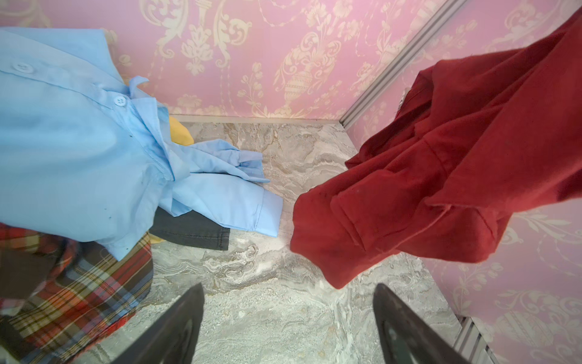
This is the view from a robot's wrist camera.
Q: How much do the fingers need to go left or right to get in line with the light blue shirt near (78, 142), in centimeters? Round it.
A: 21 centimeters left
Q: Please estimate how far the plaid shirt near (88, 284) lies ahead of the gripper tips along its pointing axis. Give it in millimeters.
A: around 105 millimeters
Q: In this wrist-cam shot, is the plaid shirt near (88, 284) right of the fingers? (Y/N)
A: N
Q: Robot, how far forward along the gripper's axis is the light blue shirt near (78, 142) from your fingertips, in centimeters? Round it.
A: around 14 centimeters
